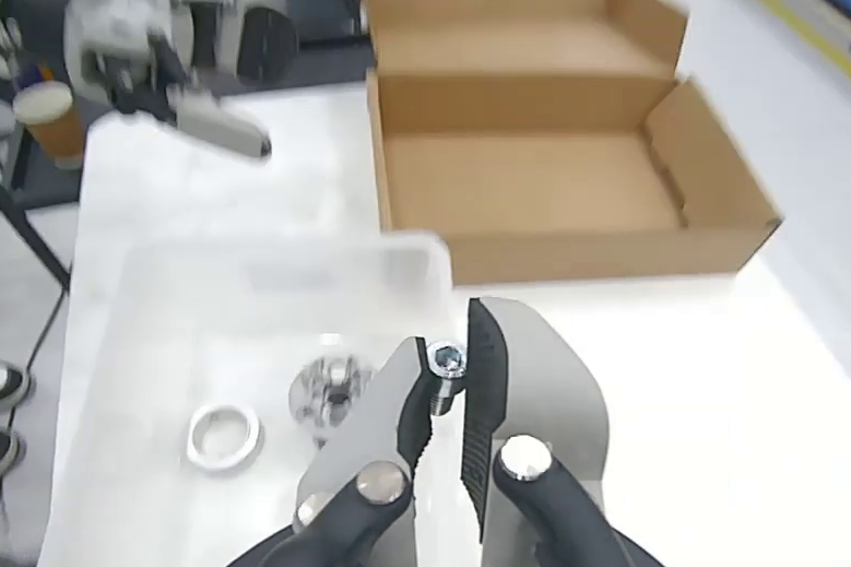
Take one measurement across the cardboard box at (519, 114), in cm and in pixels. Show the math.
True span ~ 33.1 cm
Opposite edges: (372, 122), (708, 106)
Span in pixels = sqrt((708 - 372)**2 + (122 - 106)**2) = 336 px
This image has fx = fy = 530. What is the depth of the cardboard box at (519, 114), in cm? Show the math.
Distance from the camera = focal length * true span / span in pixels = 530 * 33.1 / 336 = 52.2 cm
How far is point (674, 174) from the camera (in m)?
0.523
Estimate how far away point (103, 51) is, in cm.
26.7
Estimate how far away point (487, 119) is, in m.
0.549
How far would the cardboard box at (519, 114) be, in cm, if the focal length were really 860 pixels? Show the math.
Distance from the camera = focal length * true span / span in pixels = 860 * 33.1 / 336 = 84.7 cm
